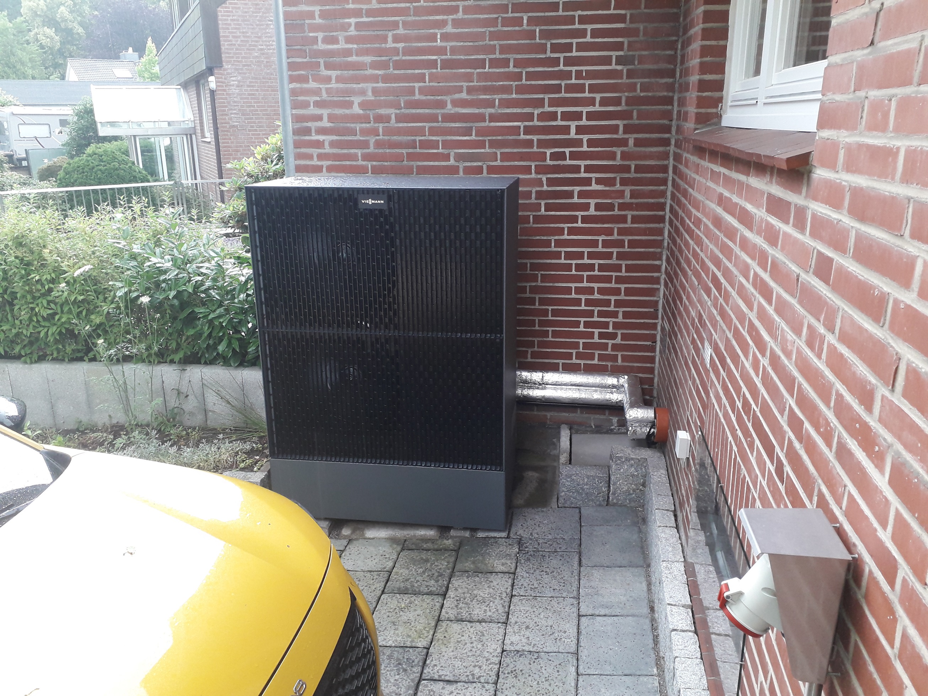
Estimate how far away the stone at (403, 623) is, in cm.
288.3
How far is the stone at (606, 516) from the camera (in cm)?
352.3
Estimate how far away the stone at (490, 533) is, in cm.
351.1
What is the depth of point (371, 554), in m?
3.38
